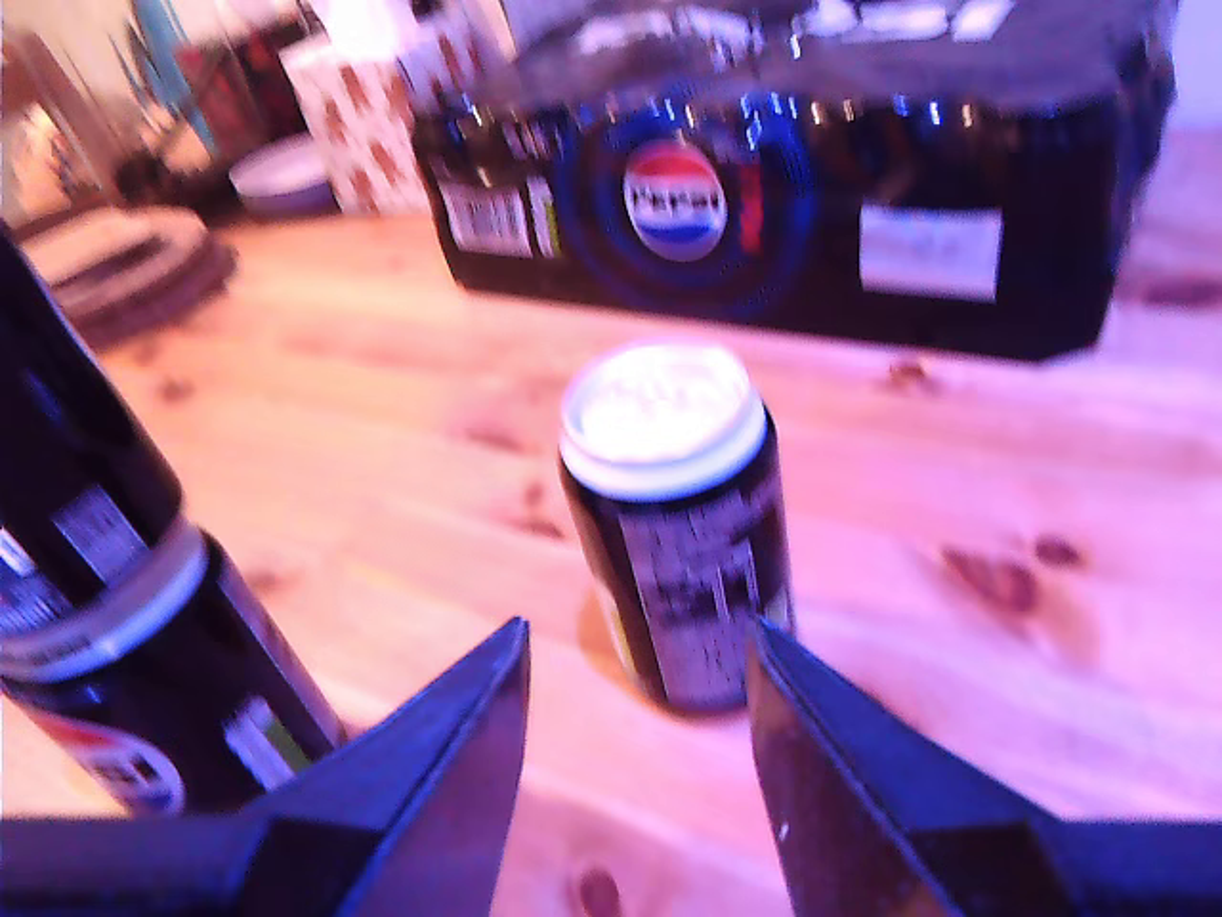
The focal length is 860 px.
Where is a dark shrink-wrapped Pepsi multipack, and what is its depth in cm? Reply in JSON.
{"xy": [913, 172], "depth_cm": 37.6}
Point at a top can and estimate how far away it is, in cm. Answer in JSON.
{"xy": [663, 419], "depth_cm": 23.5}
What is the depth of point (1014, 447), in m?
0.363
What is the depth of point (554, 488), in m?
0.402
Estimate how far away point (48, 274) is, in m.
0.618
